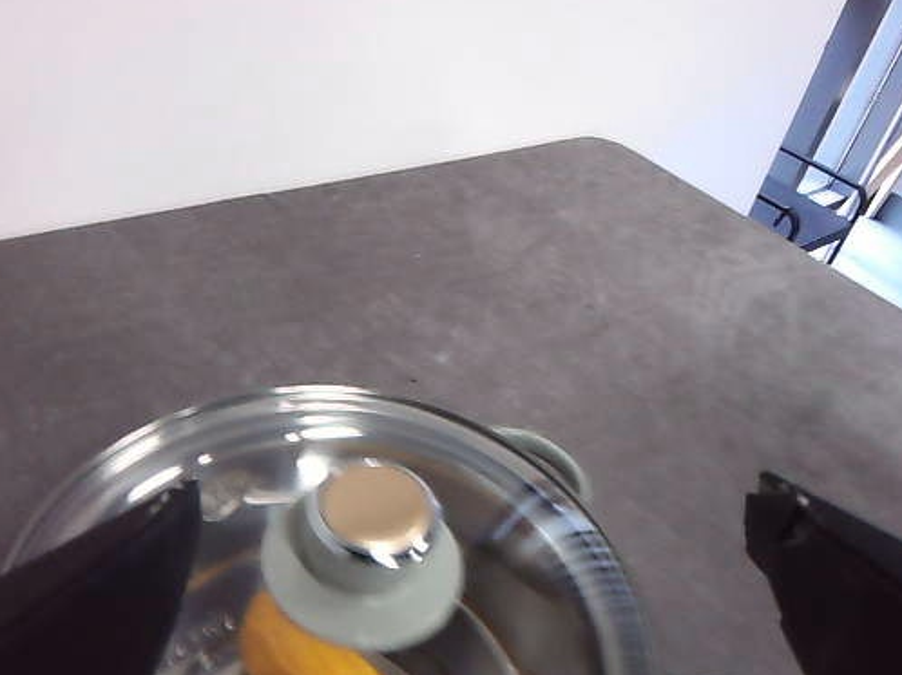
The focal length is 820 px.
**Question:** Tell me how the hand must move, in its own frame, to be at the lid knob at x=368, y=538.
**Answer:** left by 36mm / down by 85mm / forward by 115mm

